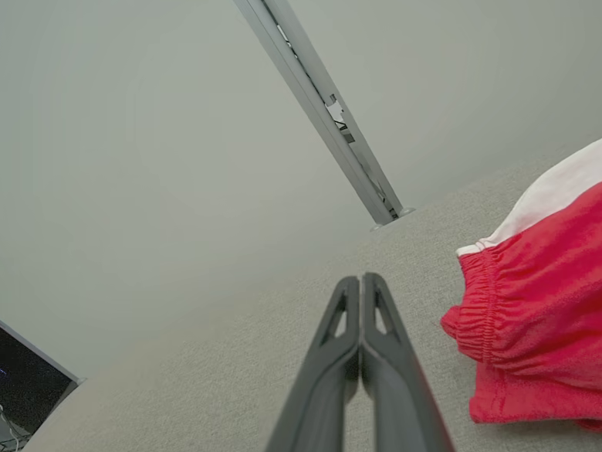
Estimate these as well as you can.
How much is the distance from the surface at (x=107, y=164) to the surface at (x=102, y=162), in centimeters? 1.0 centimeters
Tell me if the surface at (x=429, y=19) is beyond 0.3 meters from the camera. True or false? true
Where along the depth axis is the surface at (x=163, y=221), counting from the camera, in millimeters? 850 millimeters
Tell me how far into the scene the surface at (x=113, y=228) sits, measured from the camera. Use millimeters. 876 millimeters
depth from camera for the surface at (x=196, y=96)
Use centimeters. 72.0 centimeters
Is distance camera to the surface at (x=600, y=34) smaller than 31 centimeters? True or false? false
